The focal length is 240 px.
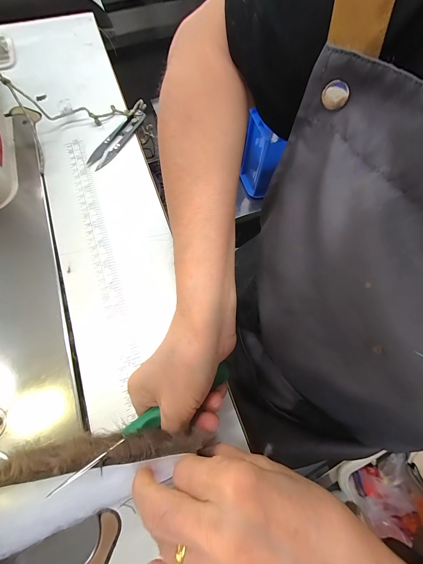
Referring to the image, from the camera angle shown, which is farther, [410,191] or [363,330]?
[363,330]

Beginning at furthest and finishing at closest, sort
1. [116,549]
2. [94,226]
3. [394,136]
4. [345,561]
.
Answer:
[94,226] > [116,549] > [394,136] > [345,561]

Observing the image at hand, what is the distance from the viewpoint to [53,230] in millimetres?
261

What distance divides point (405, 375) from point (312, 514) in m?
0.092

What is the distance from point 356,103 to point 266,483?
20.9 cm

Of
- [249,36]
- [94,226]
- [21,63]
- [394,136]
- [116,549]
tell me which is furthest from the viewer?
[21,63]

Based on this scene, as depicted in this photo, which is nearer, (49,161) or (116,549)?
(116,549)

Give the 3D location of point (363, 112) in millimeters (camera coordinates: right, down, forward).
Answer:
(86, -96, 134)

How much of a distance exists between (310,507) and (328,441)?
0.232 meters

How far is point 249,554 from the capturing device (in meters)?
0.101

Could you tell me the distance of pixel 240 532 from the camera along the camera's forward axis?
0.103 meters

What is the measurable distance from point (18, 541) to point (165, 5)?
2030mm

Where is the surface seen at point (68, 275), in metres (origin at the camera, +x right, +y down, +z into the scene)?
(-0.147, -0.007, 0.243)

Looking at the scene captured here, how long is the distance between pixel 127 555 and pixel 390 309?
24.8cm

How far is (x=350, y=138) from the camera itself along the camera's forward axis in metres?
0.144

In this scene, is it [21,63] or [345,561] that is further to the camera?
[21,63]

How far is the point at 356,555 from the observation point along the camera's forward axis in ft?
0.337

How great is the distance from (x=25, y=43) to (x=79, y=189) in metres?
0.297

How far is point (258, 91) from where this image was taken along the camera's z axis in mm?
180

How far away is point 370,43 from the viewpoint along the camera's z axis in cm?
12.8

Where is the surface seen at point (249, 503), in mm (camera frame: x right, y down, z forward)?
(17, 101, 107)

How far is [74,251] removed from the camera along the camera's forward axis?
0.250m

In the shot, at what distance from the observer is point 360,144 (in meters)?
0.141
